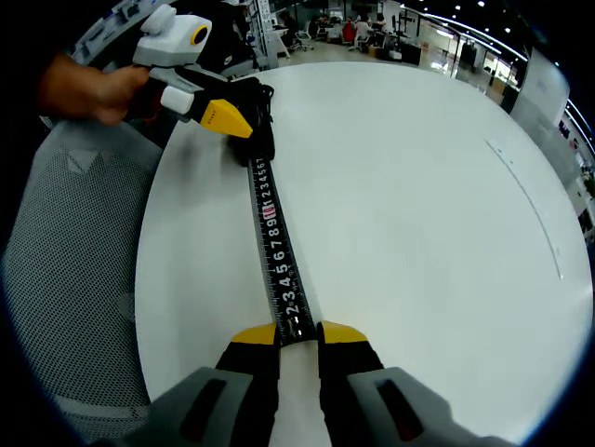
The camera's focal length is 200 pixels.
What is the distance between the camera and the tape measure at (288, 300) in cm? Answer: The depth is 11.6 cm.
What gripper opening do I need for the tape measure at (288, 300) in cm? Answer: Around 2.3 cm, I'd say.
